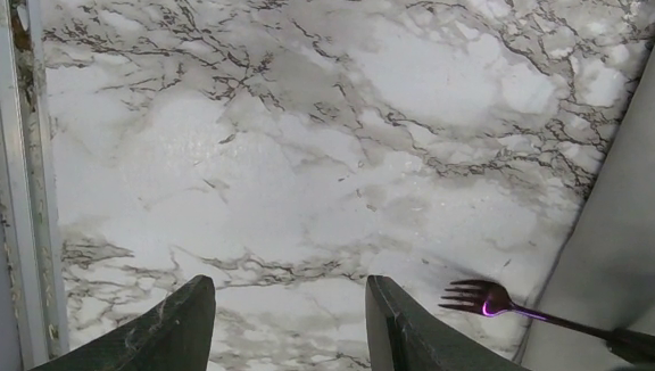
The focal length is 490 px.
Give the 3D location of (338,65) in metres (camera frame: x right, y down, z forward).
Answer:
(0.005, -0.060, 0.255)

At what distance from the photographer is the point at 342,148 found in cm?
27.4

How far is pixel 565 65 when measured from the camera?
27.1 cm

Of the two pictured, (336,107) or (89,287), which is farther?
(89,287)

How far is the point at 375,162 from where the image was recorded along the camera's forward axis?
27.9 centimetres

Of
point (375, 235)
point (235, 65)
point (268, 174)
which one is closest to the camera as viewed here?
point (235, 65)

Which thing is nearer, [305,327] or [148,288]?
[148,288]

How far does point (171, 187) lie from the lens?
270 millimetres

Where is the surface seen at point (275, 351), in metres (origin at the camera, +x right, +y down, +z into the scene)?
(-0.035, 0.112, 0.326)

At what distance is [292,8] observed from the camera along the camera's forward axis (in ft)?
0.795

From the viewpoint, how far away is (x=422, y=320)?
0.341ft

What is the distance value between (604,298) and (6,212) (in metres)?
0.382

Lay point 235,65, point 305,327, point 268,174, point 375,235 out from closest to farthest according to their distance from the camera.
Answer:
point 235,65 → point 268,174 → point 375,235 → point 305,327

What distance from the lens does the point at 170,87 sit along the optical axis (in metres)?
0.249

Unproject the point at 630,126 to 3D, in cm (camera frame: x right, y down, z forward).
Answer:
(16.9, -3.2, 28.1)

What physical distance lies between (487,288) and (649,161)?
4.76 inches

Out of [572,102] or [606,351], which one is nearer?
[572,102]

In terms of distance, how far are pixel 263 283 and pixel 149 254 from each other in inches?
2.76

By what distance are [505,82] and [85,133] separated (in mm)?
223

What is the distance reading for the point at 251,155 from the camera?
0.882ft

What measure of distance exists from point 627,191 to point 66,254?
33.3 cm

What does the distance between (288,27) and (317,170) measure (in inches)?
3.00

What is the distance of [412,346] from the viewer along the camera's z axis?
0.292 feet
